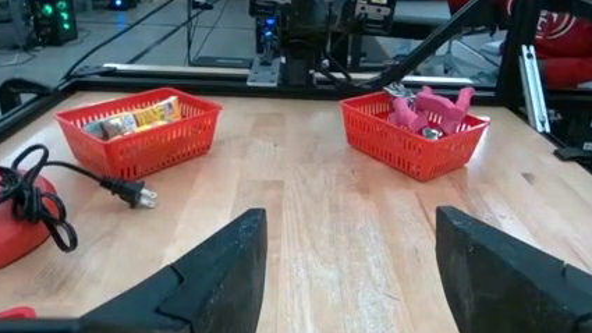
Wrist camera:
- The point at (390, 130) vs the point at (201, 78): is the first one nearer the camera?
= yes
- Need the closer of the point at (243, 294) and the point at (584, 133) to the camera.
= point at (243, 294)
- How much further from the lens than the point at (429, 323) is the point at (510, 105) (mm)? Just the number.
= 439
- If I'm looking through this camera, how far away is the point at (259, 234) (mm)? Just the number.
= 94
